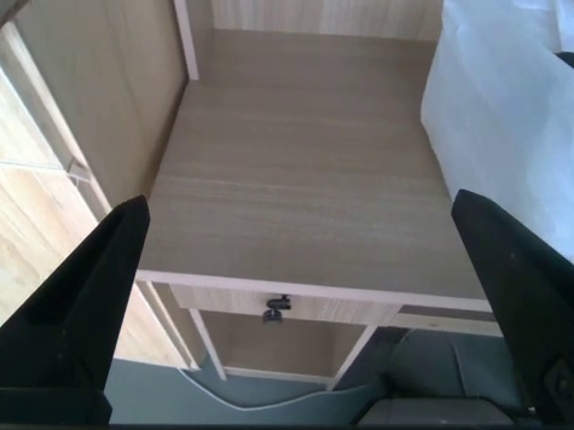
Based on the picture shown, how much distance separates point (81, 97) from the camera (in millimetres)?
351

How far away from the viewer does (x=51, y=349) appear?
75 millimetres

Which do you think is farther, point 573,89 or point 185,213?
point 185,213

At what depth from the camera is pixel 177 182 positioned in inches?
19.48

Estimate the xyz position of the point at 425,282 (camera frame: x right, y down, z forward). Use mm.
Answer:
(149, 73, 439)

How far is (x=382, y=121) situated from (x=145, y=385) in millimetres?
888

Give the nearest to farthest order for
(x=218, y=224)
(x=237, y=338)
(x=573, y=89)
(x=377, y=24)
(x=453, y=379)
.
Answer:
(x=573, y=89) → (x=218, y=224) → (x=377, y=24) → (x=237, y=338) → (x=453, y=379)

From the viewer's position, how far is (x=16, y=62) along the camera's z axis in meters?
0.277

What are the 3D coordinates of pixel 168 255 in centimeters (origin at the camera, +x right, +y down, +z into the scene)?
(-13.2, 4.6, 43.6)

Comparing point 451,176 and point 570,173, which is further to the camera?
point 451,176

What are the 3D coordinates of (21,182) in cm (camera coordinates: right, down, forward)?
(-26.5, -3.2, 38.1)

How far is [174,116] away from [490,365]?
103.6 centimetres

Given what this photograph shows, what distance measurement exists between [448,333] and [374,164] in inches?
31.58

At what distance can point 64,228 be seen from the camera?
1.465ft

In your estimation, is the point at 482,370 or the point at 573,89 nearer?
the point at 573,89

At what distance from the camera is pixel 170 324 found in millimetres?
728

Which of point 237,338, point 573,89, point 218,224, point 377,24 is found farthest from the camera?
point 237,338

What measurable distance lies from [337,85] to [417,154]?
171 mm

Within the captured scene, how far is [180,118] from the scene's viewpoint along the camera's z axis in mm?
561

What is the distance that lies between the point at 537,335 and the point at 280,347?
0.938m

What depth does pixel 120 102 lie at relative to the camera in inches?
16.79

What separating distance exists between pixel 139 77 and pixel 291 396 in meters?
0.864

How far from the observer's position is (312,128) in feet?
1.861
